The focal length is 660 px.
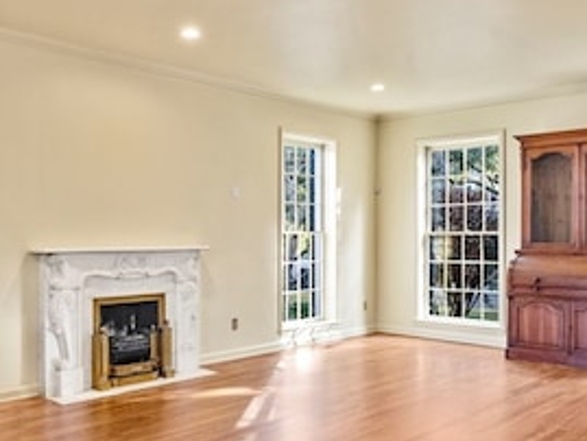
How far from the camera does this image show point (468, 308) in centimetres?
790

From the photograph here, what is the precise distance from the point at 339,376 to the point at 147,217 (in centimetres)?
220

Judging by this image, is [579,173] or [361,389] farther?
[579,173]

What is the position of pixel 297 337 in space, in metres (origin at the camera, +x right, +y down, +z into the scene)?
(0.01, 1.30, 7.35)

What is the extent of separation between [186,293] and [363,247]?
3.07m

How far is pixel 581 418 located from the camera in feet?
15.5

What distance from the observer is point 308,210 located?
7742 mm

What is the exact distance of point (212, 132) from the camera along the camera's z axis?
6.36m

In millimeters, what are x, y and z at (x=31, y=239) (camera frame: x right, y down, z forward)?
(-2042, 145, 4873)

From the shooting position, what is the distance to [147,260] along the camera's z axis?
557 cm

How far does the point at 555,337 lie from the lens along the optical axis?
6687mm

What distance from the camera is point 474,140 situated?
7.86 metres

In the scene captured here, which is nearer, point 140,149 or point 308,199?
point 140,149

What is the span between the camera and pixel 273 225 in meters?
7.03

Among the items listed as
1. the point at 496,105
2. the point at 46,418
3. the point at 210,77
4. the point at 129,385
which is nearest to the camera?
the point at 46,418

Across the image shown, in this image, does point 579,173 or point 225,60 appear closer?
point 225,60

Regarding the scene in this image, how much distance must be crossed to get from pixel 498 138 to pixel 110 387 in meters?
5.01

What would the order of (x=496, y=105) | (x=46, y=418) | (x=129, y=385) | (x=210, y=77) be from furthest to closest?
(x=496, y=105)
(x=210, y=77)
(x=129, y=385)
(x=46, y=418)

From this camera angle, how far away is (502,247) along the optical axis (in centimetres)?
756

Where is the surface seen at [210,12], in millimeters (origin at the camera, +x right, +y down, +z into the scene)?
(-582, -1409, 4441)

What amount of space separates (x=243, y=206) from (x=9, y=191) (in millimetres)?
2532

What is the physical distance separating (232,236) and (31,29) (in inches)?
110

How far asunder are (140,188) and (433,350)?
12.0 ft
